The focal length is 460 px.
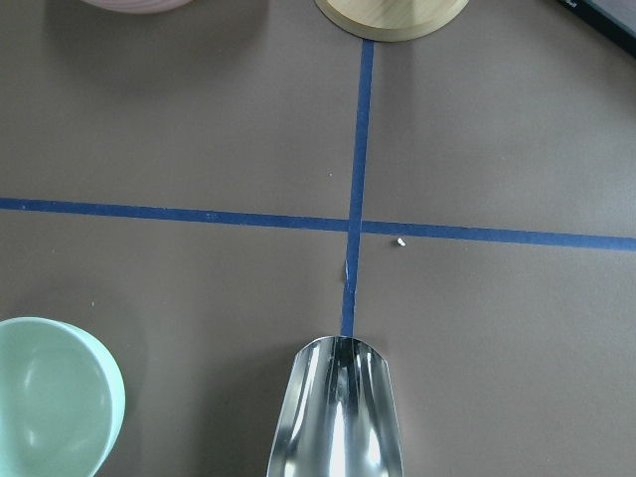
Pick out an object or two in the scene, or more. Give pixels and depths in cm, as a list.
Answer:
- metal scoop (338,416): 34.1 cm

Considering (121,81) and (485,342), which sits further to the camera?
(121,81)

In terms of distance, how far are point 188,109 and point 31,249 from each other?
0.597 feet

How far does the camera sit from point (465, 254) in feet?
1.205

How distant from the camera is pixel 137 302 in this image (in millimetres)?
385

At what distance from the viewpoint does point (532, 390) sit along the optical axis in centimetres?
35.6

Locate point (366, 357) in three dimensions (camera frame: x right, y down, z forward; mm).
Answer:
(36, 93, 355)

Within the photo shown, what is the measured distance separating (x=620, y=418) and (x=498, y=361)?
0.100 metres

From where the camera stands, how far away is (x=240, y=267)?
0.381 m

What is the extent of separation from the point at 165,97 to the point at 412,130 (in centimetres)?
21.3

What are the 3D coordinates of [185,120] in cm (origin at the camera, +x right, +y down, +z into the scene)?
(-11.5, -10.0, 39.4)

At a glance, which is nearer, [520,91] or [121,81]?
[520,91]

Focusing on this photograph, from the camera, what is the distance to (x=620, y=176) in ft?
1.190

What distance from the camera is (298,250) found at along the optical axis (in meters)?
0.378

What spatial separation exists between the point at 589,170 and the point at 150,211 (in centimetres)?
36.1

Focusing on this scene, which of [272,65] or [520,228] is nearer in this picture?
[520,228]

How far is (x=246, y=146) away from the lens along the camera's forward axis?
38.8 centimetres

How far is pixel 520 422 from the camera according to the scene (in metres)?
0.354
